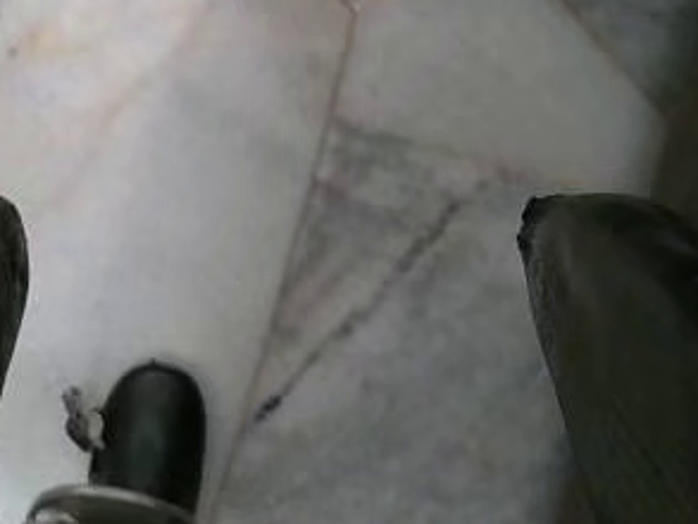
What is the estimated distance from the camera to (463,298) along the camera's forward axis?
0.675 meters

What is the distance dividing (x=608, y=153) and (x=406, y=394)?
219 mm

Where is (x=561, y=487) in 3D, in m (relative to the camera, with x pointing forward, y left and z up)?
(0.691, -0.140, -0.150)

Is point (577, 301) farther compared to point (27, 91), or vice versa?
point (27, 91)

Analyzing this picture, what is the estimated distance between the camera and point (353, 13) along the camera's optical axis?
2.165 feet

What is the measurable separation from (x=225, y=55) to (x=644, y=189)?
30.7cm

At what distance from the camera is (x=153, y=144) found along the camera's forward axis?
0.640 metres

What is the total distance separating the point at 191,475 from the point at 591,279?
0.570 m

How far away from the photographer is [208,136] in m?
0.646

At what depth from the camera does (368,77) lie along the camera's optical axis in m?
0.663

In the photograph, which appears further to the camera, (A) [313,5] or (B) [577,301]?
(A) [313,5]

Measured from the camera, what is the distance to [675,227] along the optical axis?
88mm

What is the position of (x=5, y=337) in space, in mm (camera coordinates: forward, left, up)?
(95, 35, -8)

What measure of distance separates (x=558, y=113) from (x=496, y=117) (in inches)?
1.73

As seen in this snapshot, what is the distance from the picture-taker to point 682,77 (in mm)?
699

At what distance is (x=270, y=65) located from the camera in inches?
25.66

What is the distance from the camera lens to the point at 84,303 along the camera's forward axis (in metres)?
0.633

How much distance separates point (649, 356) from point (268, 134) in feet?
1.922

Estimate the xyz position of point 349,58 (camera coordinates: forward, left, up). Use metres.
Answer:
(0.661, 0.001, 0.142)

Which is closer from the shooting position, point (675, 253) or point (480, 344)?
point (675, 253)

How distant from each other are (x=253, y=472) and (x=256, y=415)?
0.037 m
